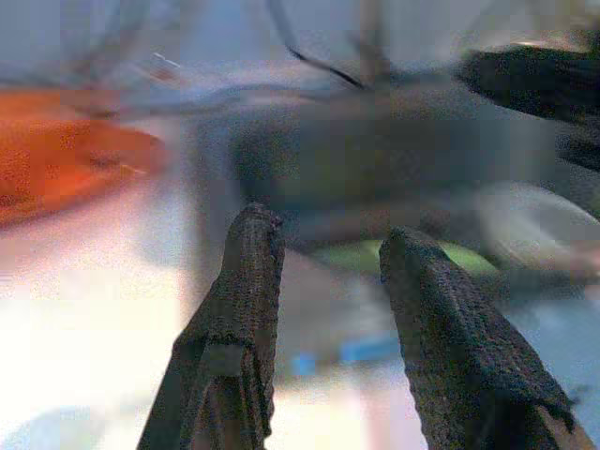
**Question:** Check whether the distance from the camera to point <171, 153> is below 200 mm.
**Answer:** no

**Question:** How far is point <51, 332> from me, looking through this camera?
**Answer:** 180 mm

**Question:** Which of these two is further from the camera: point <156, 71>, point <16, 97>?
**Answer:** point <156, 71>

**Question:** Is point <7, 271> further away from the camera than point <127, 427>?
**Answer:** yes

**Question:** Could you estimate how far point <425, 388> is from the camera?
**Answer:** 71 mm

